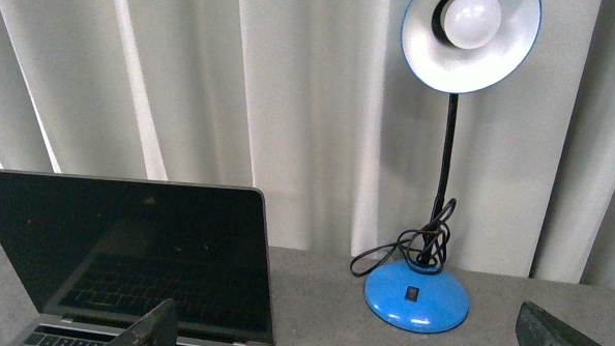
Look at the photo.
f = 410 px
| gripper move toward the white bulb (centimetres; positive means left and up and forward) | -13.6, 4.3, 32.1 |
